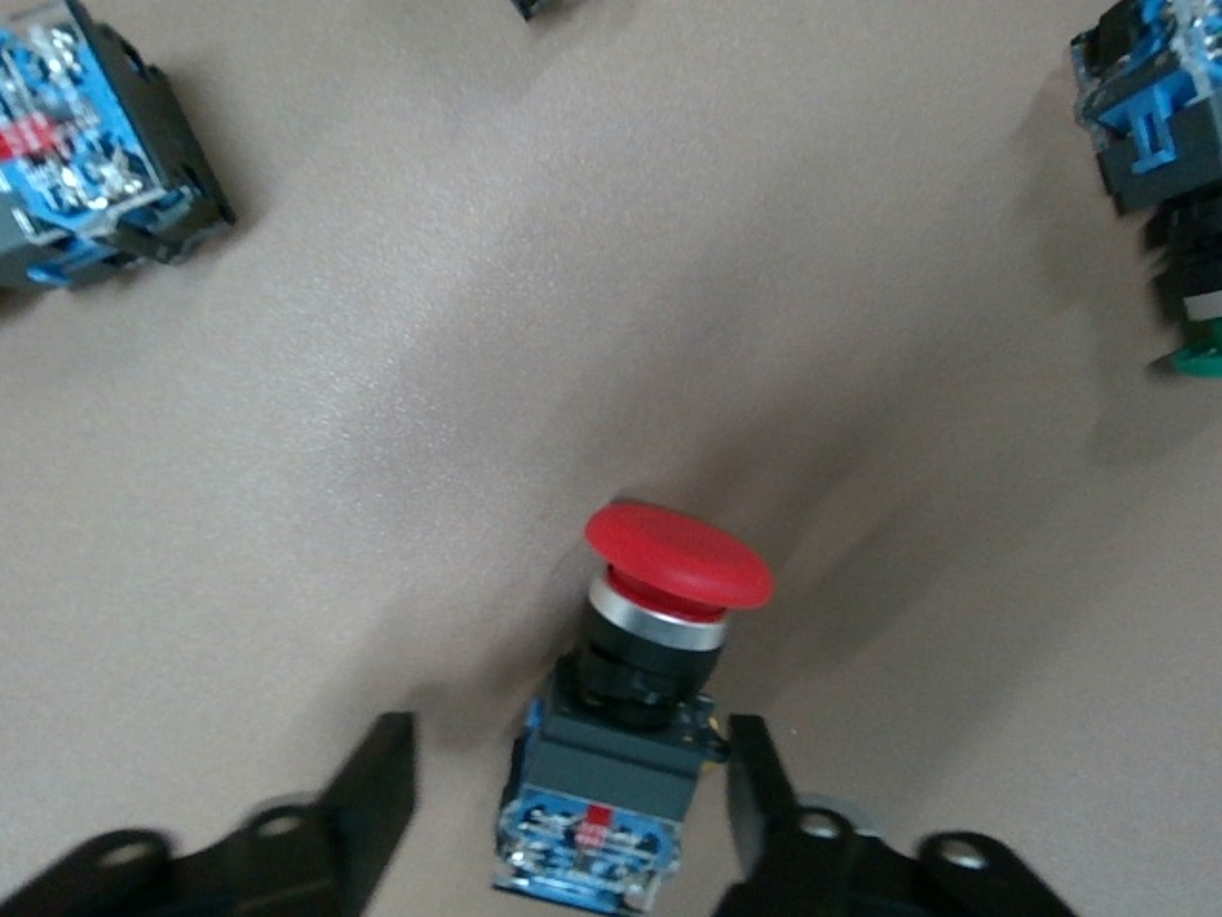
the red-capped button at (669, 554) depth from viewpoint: 14 cm
